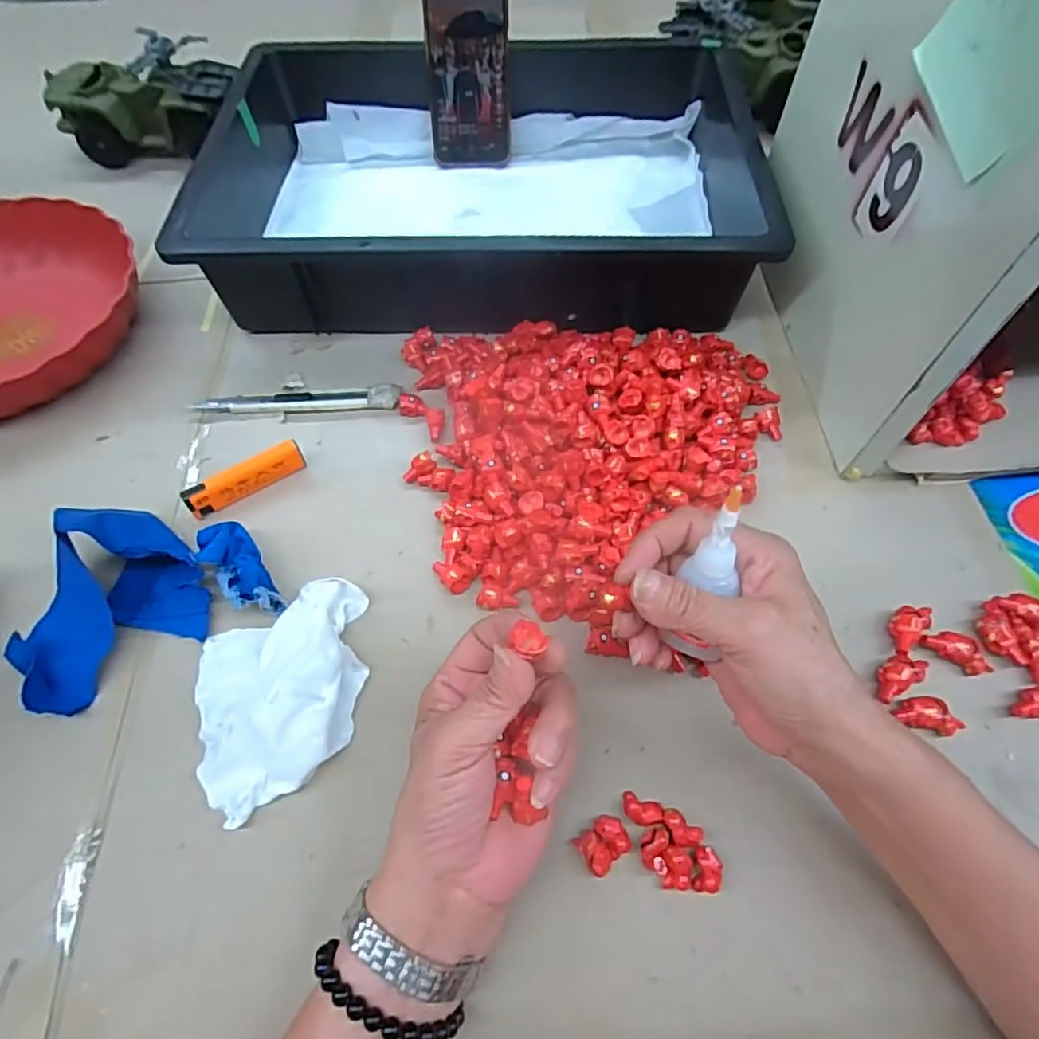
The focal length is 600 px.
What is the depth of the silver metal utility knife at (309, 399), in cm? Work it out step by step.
Opposite edges: (194, 405), (400, 397)
True size parallel to the image plane ≈ 15.8 cm
Size in pixels = sqrt((400 - 194)^2 + (405 - 397)^2) = 206 px
Distance = focal length * true size / size in pixels = 600 * 15.8 / 206 = 46.0 cm
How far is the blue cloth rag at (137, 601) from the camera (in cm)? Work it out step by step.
Opposite edges: (4, 655), (285, 606)
True size parallel to the image plane ≈ 17.1 cm
Size in pixels = sqrt((285 - 4)^2 + (655 - 606)^2) = 285 px
Distance = focal length * true size / size in pixels = 600 * 17.1 / 285 = 36.0 cm
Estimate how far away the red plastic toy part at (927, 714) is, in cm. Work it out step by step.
Opposite edges: (892, 707), (964, 728)
True size parallel to the image plane ≈ 4.2 cm
Size in pixels = sqrt((964 - 892)^2 + (728 - 707)^2) = 75 px
Distance = focal length * true size / size in pixels = 600 * 4.2 / 75 = 33.6 cm
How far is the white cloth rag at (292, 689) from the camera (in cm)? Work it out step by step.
Opposite edges: (345, 580), (227, 829)
True size parallel to the image plane ≈ 15.6 cm
Size in pixels = sqrt((345 - 227)^2 + (829 - 580)^2) = 276 px
Distance = focal length * true size / size in pixels = 600 * 15.6 / 276 = 33.9 cm
